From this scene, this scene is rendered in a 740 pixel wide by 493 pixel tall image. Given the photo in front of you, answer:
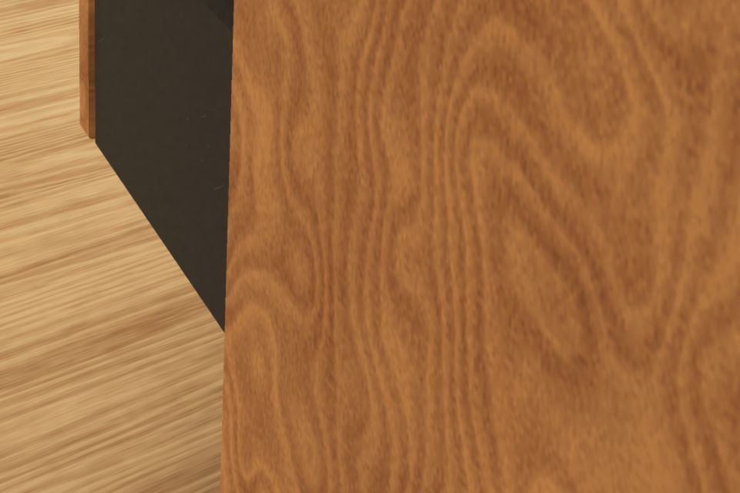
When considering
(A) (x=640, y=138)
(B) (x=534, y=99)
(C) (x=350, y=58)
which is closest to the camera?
(A) (x=640, y=138)

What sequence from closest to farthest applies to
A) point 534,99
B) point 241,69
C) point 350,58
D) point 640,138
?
1. point 640,138
2. point 534,99
3. point 350,58
4. point 241,69

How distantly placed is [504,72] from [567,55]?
0.02m

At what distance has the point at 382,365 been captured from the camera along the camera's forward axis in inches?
12.59

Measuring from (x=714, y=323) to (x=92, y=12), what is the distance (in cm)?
36.2

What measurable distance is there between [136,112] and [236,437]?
13.4cm

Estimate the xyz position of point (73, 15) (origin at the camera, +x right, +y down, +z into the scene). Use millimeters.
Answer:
(-169, -132, 1049)

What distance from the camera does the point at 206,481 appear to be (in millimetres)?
590

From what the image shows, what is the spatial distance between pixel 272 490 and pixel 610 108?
177mm

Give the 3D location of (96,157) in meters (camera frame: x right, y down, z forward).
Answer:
(-0.126, -0.041, 0.847)

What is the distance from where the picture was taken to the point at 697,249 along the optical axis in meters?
0.22

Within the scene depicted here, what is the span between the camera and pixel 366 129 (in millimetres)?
316

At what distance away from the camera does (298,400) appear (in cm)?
36.6

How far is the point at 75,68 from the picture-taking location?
3.160 feet

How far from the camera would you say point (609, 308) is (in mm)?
240

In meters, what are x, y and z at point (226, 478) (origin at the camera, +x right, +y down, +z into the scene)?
(-0.033, 0.053, 0.422)

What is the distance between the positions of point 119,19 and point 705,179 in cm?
33.0

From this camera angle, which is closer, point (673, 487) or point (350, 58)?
point (673, 487)

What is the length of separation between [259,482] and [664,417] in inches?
7.14

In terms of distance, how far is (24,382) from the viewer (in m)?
0.64

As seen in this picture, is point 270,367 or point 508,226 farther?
point 270,367

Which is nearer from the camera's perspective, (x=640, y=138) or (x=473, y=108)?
(x=640, y=138)

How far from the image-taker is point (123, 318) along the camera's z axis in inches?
27.36
